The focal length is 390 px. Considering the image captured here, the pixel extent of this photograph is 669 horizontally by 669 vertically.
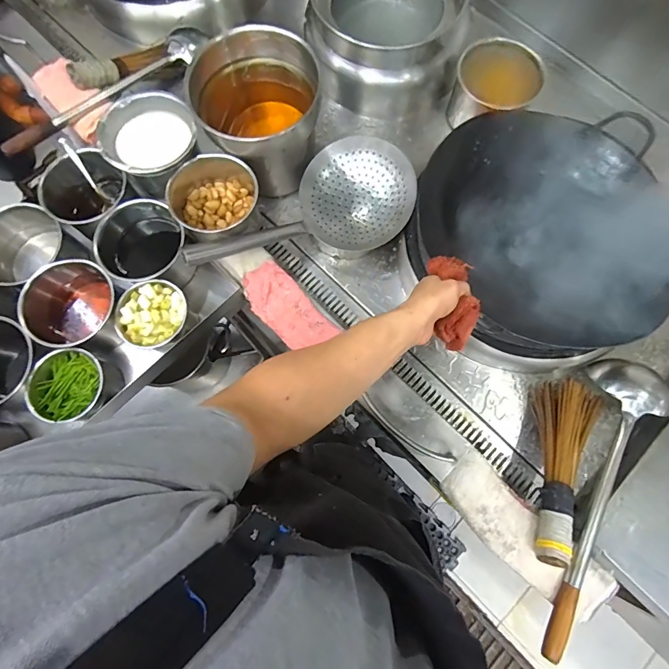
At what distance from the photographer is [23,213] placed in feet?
2.444

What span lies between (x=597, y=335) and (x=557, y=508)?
281 millimetres

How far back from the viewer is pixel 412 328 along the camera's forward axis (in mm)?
472

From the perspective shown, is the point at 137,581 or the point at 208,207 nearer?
the point at 137,581

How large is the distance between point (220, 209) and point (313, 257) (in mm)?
209

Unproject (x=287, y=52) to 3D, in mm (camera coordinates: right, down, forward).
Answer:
(-82, -494, 689)

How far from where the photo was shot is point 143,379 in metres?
0.701

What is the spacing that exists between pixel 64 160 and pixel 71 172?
30 millimetres

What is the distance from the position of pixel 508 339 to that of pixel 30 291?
825 millimetres

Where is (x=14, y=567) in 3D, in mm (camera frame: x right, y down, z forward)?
(-121, 88, 148)

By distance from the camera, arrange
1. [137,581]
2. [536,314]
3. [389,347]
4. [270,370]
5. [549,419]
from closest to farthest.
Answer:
[137,581], [270,370], [389,347], [536,314], [549,419]

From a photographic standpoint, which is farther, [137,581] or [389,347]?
[389,347]

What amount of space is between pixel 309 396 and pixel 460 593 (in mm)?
1308

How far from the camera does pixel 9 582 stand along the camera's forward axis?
0.145 m

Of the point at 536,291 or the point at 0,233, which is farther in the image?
the point at 0,233

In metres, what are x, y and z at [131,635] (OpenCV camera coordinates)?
(-0.080, 0.118, 0.154)

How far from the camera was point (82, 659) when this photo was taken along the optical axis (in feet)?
0.469

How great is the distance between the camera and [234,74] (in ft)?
2.479

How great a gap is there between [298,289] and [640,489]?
2.244ft

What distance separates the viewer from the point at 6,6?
3.224 feet

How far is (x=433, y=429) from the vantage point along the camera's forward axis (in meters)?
0.669

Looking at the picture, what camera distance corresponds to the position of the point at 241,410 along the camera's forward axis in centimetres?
37.3

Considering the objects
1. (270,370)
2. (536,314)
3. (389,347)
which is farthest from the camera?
(536,314)
